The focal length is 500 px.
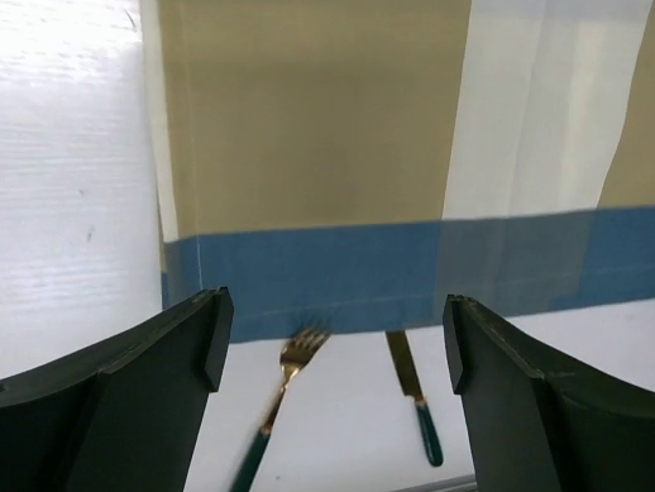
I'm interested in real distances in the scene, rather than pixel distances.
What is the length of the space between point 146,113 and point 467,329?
0.22m

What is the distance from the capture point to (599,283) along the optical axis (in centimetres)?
41.7

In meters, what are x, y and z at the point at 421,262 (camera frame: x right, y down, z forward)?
(0.069, 0.012, 0.362)

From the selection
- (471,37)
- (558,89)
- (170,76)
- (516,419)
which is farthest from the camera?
(558,89)

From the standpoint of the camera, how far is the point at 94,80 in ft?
0.87

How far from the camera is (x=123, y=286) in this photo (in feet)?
1.03

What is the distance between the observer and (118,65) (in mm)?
265

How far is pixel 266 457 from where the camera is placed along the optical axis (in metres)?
0.40

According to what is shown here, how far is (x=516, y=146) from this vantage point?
0.34m

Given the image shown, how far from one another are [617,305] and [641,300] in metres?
0.03

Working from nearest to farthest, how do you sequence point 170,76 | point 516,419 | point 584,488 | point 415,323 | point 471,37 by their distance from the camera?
point 584,488 < point 516,419 < point 170,76 < point 471,37 < point 415,323

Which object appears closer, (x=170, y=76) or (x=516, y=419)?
(x=516, y=419)

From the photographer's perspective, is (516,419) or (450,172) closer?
(516,419)

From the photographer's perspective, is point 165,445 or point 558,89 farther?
point 558,89

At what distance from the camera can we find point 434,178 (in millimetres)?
336

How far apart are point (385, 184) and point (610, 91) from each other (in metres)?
0.18

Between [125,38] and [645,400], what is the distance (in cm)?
27.5

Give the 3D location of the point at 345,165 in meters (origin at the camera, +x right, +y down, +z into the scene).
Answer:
(0.012, -0.051, 0.317)

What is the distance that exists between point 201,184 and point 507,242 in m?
0.23

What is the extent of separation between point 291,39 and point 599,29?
209 mm

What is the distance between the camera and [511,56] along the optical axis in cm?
31.4

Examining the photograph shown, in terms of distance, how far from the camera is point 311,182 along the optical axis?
0.32 metres

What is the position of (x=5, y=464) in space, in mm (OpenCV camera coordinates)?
(-39, 27, 62)
